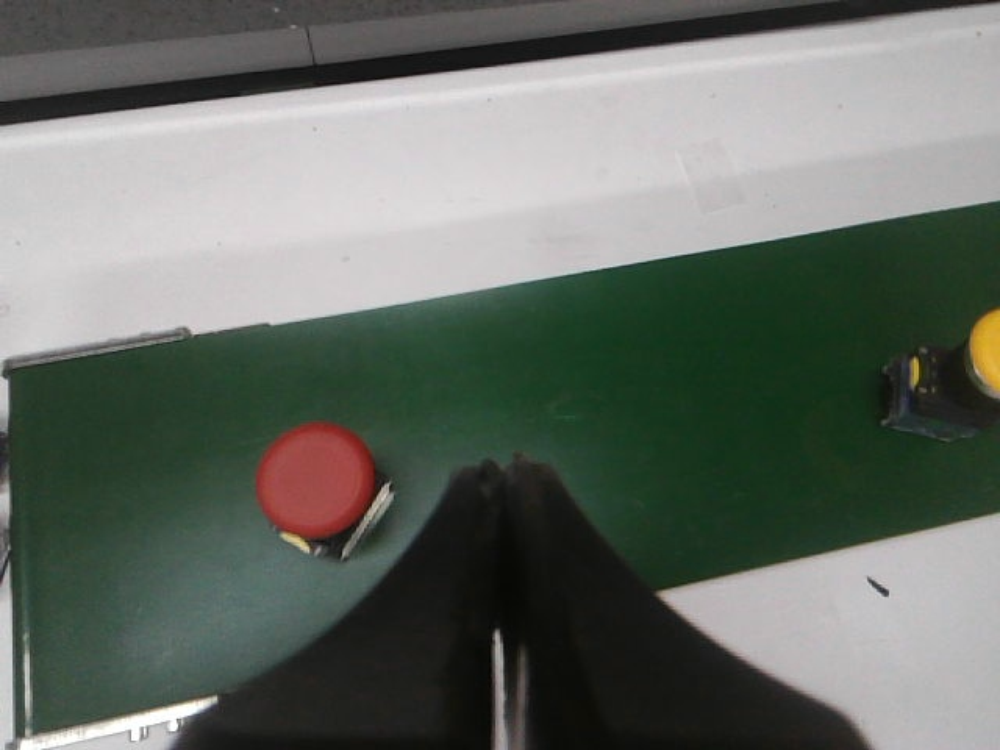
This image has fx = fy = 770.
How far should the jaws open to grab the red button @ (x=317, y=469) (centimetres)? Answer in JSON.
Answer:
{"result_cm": 4.0}
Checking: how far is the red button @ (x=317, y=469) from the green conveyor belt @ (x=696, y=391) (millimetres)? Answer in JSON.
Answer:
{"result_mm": 175}
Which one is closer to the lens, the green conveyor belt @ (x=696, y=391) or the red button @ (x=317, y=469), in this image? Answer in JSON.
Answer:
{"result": "red button"}
